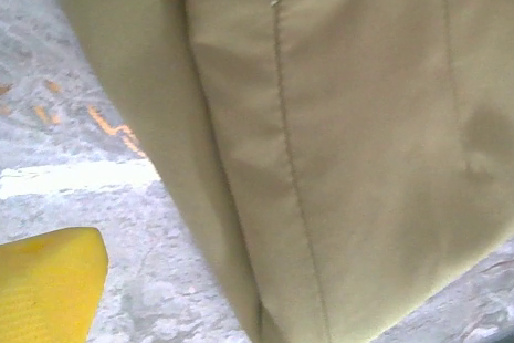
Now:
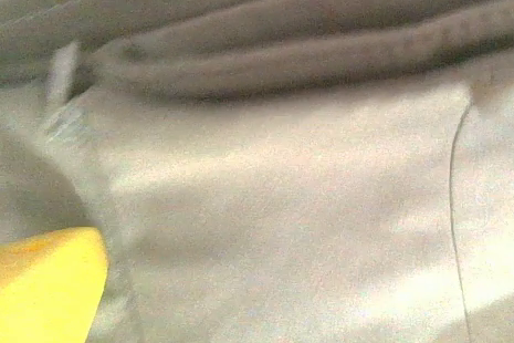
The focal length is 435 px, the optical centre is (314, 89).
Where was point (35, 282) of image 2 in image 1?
on the gripper
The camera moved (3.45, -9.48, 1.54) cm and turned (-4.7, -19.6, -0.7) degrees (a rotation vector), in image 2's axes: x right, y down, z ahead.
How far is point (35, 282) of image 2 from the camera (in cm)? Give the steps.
Match in image 1: it moves with the camera, so can't triangulate
Estimated depth ≈ 7.2 cm
